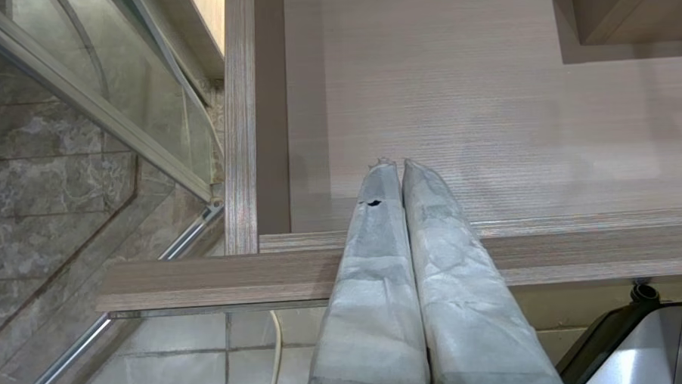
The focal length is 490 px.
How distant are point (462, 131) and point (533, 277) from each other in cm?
22.4

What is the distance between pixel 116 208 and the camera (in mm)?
640

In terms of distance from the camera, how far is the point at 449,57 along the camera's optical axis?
0.410 metres

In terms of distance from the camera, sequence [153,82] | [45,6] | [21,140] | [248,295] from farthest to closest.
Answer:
[21,140], [153,82], [45,6], [248,295]

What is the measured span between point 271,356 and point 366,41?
0.389m

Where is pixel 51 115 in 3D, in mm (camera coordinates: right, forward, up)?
(-391, 680, 103)

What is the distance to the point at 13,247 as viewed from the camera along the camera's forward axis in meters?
0.633

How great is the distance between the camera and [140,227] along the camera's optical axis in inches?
24.40

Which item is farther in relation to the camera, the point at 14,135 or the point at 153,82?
the point at 14,135

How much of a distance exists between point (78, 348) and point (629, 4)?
64.2 centimetres

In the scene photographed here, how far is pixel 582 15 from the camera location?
1.306 ft

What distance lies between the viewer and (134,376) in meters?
0.602

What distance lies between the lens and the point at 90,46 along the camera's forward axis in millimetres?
355

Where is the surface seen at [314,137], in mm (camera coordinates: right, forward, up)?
(-21, 400, 43)

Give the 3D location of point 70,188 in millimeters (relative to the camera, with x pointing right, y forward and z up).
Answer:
(-350, 651, 3)

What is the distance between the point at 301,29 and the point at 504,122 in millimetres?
186

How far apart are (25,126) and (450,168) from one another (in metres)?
0.590

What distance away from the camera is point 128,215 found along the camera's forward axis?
0.637 meters

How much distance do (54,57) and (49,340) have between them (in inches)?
16.53

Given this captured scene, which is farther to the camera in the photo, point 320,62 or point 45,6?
point 320,62

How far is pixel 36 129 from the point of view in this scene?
67.6 cm

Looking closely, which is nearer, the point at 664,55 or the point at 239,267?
the point at 239,267

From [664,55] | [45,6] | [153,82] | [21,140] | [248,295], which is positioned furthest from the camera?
[21,140]
